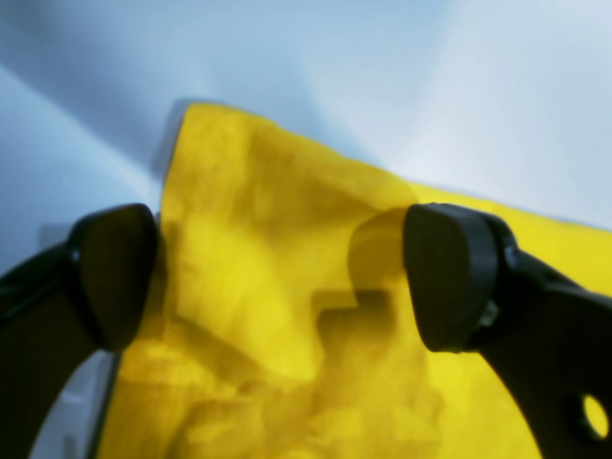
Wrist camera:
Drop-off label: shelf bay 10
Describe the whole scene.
A bright yellow cloth lies on a smooth, pale bluish-white surface and fills much of the lower part of the view. Two black gripper fingers reach in from the sides, and soft shadows fall across the cloth and the surface.

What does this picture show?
A close view of a yellow piece of fabric on a pale surface, with dark gripper fingers at the left and right.

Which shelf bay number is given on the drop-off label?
The label gives shelf bay 10.

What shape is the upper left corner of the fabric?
A rounded corner

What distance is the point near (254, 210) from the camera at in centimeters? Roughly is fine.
That's 12 centimeters.

